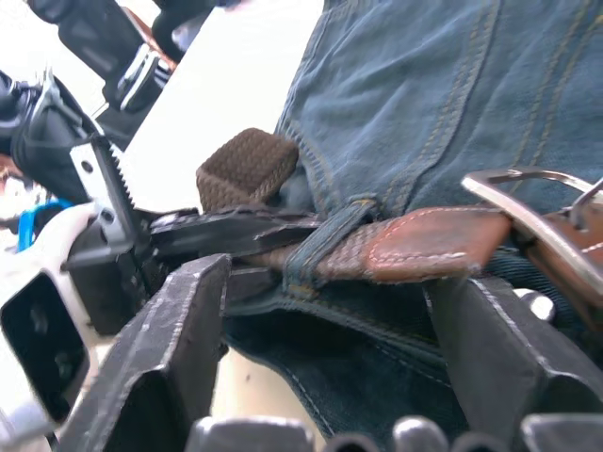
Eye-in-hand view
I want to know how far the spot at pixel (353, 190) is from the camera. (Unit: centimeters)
18.8 cm.
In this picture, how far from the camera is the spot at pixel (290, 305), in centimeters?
13.0 cm.
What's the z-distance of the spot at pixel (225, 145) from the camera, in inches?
8.0 in.
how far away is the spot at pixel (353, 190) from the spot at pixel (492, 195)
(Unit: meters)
0.089 m.
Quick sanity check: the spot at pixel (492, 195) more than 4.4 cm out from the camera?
Yes.
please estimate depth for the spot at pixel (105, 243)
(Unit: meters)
0.143 m.
